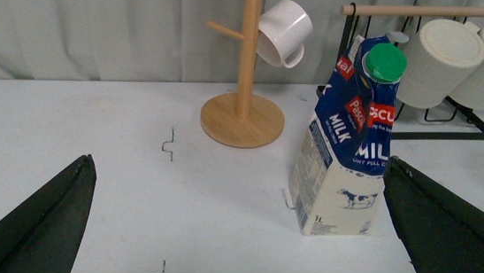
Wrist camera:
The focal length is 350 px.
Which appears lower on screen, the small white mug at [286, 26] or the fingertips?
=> The fingertips are lower in the image.
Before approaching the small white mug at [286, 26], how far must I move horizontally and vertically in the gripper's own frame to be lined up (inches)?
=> Go 4.0 in to the right and 3.7 in down.
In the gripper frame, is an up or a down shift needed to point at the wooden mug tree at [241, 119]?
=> In gripper coordinates, the vertical direction toward the wooden mug tree at [241, 119] is down.
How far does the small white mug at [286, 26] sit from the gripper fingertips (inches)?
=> Around 15.0 in, I'd say.
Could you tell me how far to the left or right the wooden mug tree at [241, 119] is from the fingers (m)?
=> Just about 0.051 m to the right.
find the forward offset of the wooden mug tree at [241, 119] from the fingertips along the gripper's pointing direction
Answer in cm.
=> Around 34.4 cm to go.
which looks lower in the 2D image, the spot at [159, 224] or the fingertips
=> In the 2D image, the spot at [159, 224] appears lower than the fingertips.
